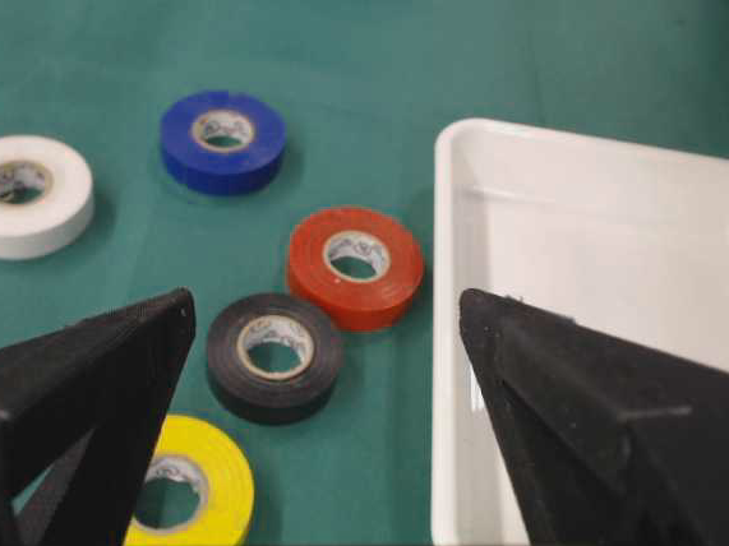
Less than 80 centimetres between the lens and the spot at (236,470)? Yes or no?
Yes
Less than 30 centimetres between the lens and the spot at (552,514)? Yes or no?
Yes
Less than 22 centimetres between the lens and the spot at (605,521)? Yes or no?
Yes
